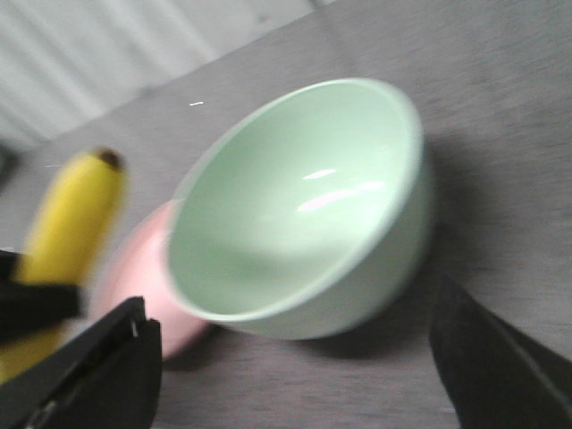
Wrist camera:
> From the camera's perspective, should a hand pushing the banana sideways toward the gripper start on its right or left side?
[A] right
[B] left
[B] left
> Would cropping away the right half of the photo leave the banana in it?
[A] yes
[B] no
[A] yes
